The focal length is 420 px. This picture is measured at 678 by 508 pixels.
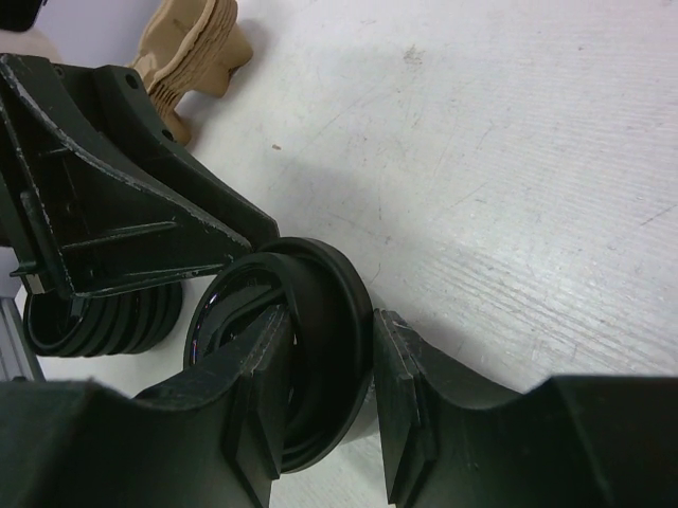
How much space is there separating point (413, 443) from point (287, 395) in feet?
0.215

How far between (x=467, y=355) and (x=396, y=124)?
158mm

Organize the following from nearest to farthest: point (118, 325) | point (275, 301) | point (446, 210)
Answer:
point (275, 301)
point (446, 210)
point (118, 325)

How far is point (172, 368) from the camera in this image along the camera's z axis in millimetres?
347

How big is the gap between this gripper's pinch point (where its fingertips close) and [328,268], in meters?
0.013

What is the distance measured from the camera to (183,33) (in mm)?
420

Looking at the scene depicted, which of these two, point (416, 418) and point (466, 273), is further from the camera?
point (466, 273)

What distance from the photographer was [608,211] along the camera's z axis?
0.192 metres

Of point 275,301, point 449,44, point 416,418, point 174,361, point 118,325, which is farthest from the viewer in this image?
point 174,361

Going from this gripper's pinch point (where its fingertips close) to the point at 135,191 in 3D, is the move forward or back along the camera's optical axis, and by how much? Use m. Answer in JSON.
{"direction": "forward", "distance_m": 0.025}

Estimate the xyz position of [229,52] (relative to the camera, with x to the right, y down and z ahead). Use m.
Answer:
(-0.103, -0.192, 0.396)

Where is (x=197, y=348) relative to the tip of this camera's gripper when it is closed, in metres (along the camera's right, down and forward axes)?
(-0.055, 0.021, 0.023)

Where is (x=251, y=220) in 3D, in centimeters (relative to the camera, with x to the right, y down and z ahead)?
(-4.1, -1.5, 20.1)

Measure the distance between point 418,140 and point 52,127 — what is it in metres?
0.197

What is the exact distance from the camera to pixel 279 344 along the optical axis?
0.116 meters

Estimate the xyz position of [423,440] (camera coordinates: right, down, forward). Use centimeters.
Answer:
(1.5, 3.4, 7.4)

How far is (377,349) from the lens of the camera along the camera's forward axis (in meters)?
0.133

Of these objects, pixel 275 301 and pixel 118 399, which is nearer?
pixel 118 399

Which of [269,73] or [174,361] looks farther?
[269,73]

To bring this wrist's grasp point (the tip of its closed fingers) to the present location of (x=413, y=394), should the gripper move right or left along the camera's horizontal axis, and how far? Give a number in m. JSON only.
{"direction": "right", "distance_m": 0.018}

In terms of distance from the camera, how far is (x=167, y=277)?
18.1 cm

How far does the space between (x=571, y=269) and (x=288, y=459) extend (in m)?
0.151

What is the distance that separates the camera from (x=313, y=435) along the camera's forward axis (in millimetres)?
143

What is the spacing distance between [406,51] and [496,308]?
195mm

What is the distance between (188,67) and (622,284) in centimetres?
36.7

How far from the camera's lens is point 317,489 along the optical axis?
0.238 metres

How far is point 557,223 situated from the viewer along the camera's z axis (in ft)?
0.669
